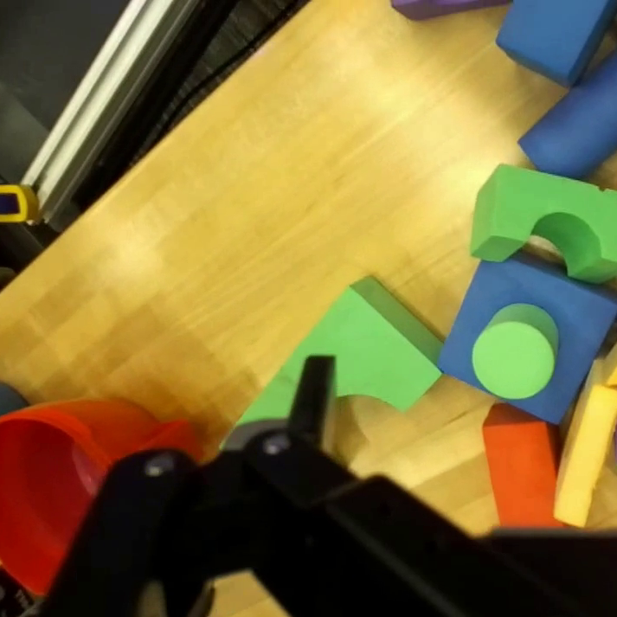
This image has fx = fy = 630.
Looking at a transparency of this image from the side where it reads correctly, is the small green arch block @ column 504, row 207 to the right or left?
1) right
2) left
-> 1)
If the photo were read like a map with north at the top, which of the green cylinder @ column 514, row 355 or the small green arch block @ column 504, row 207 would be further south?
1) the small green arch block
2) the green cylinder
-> 2)
